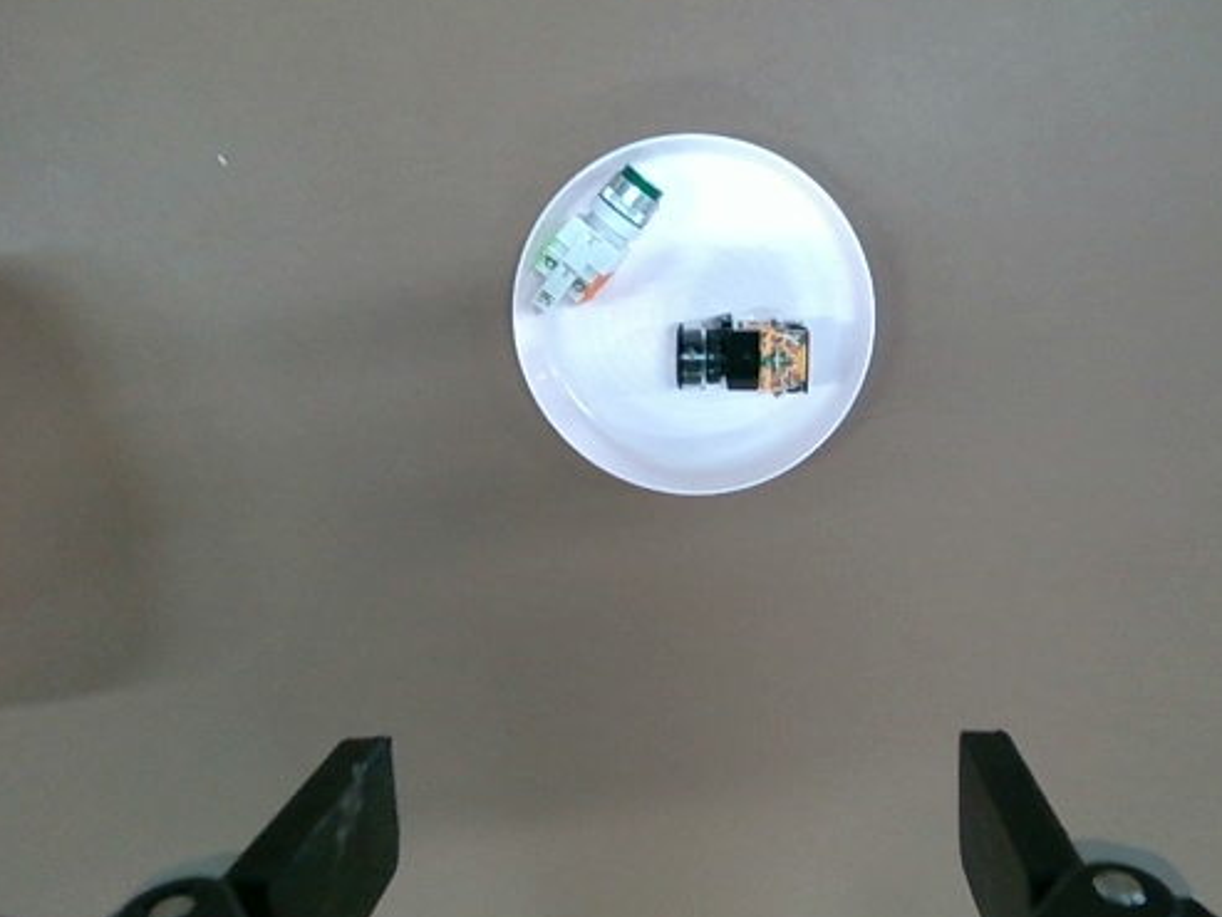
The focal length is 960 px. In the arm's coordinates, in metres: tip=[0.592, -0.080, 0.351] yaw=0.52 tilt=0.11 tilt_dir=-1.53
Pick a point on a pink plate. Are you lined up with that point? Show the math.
Pink plate: pixel (697, 454)
Going straight down, the gripper lands at: (744, 382)
Error right in the picture ≈ -0.027 m
Error up in the picture ≈ -0.045 m
Picture right, in the arm's axes = (cos(yaw), sin(yaw)) = (cos(0.52), sin(0.52)) = (0.868, 0.497)
Picture up, in the arm's axes = (-sin(yaw), cos(yaw)) = (-0.497, 0.868)
Move = error right * picture right + error up * picture up = -0.027 * (0.868, 0.497) + (-0.045) * (-0.497, 0.868) = (-0.001, -0.052) m
Goal = tip + move = (0.592, -0.080) + (-0.001, -0.052) = (0.591, -0.132) m
Distance to move = sqrt((-0.001)^2 + (-0.052)^2) = 0.052 m
Lined up (within 0.02 m)? 0.052 >= 0.02, so no
